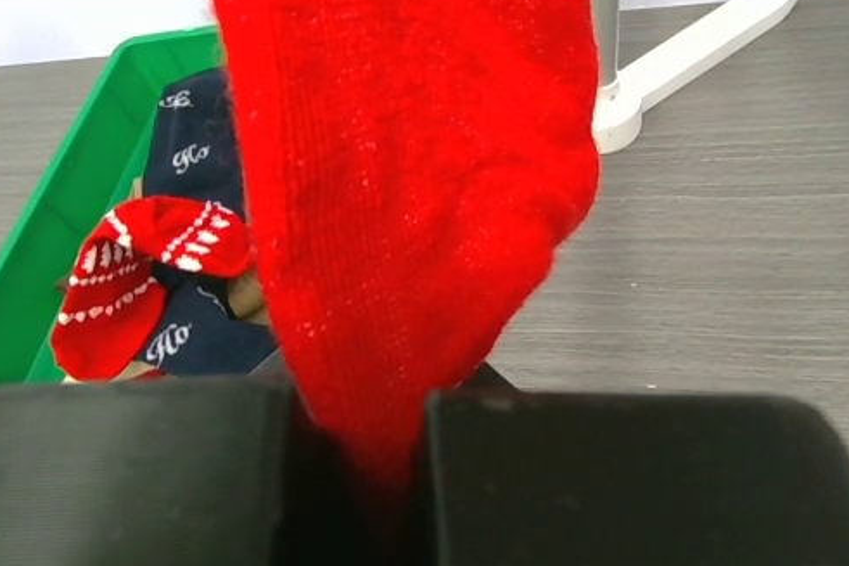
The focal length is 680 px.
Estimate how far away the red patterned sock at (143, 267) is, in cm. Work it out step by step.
True size ≈ 12.5 cm
Endpoints: (52, 343), (220, 205)
Size in the image = √((220 - 52)² + (343 - 205)²) = 217 px
Depth = focal length × true size / size in the image = 680 × 12.5 / 217 = 39.2 cm
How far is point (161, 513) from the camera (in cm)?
3.1
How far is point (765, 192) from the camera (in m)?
0.417
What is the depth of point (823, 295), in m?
0.368
